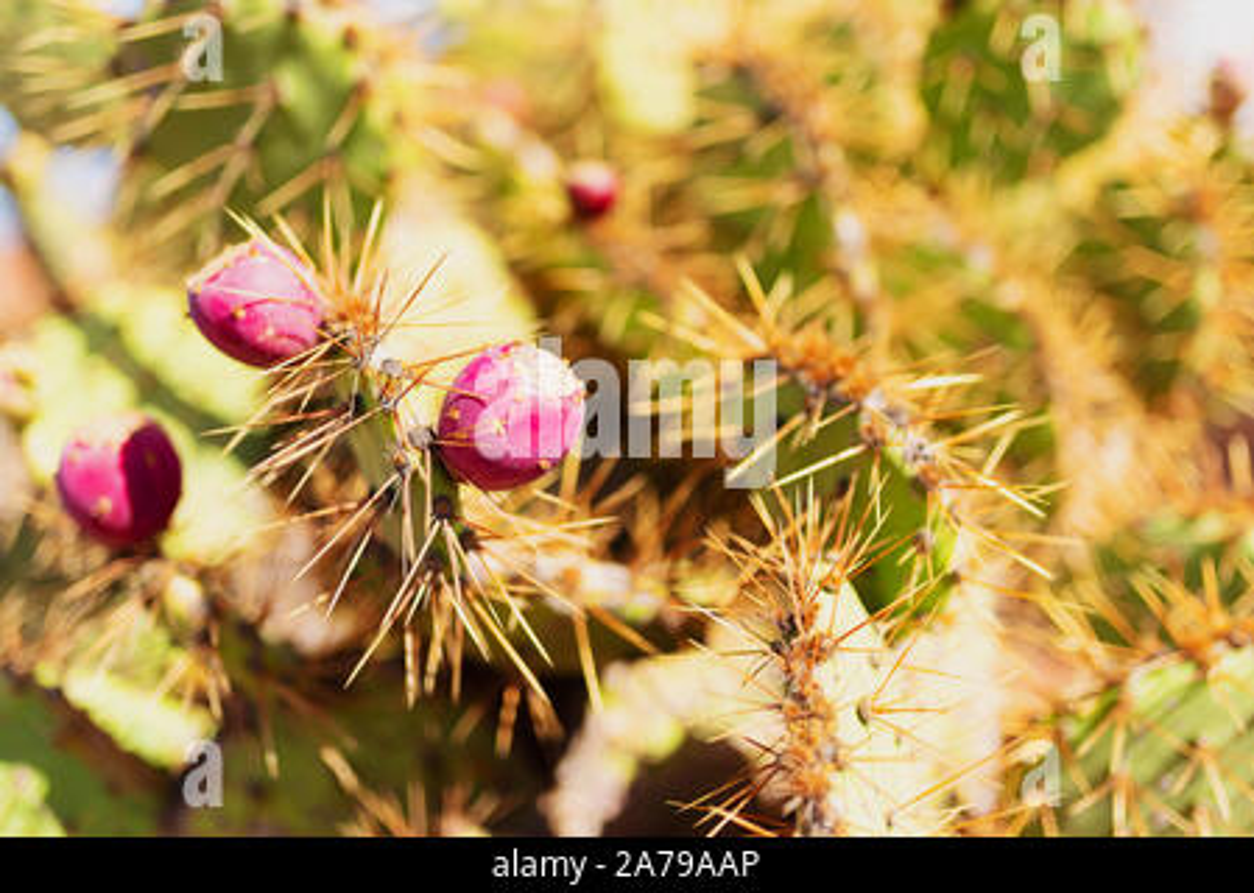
**Does a 3 inches opening suffice to grasp the magenta cactus fruit at [509, 417] across its width? Return a boolean.**
true

**In this picture, how far from the camera is the magenta cactus fruit at [509, 417]?**
approx. 20.5 inches

